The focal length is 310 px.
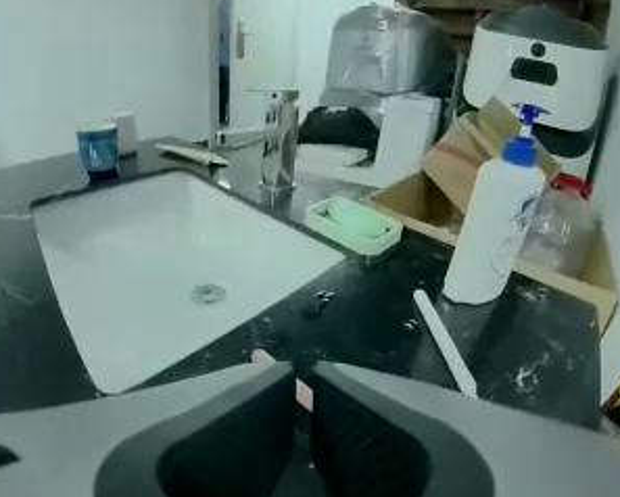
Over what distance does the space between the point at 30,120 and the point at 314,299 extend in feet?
7.807

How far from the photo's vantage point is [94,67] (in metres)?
1.707

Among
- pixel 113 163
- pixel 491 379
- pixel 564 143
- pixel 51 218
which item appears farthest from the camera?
pixel 564 143

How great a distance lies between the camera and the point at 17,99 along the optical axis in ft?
4.675

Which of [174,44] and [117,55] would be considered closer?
[117,55]

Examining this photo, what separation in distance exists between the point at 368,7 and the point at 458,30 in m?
1.121

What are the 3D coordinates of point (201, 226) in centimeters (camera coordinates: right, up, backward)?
(-22.0, 4.2, -61.7)

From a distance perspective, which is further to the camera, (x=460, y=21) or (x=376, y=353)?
(x=460, y=21)

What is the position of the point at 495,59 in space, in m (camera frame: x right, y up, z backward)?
(0.685, 0.669, -0.928)

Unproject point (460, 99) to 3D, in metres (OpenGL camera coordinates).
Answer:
(0.616, 0.592, -1.121)

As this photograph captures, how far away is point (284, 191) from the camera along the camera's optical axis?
53.3cm

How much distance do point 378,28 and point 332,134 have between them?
0.601m

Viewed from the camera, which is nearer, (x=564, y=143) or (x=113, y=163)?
(x=113, y=163)

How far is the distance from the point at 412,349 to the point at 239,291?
1.084 ft

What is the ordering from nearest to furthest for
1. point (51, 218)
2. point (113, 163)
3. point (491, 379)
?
point (491, 379), point (51, 218), point (113, 163)

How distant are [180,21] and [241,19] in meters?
0.584

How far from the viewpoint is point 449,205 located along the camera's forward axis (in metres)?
1.110

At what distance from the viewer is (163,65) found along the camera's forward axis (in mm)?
2057

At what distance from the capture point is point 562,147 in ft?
2.963

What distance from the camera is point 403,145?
3.325 ft

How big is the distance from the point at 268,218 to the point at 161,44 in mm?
2356

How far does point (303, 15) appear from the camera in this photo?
2.753 meters

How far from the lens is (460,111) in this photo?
1126 mm
